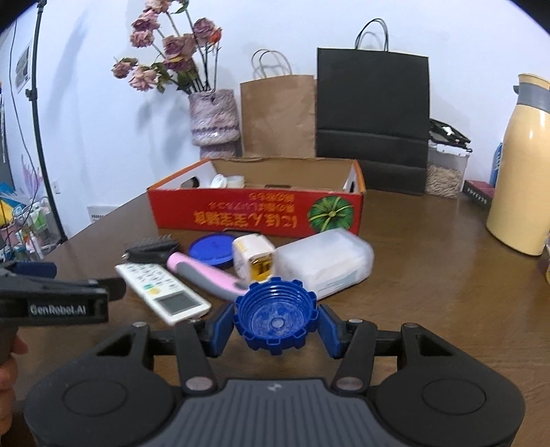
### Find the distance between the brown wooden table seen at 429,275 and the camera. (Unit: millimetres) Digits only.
265

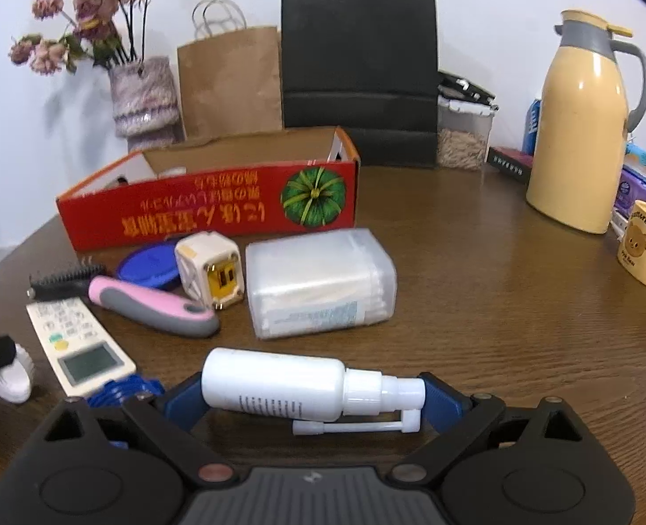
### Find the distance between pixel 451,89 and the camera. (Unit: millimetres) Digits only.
478

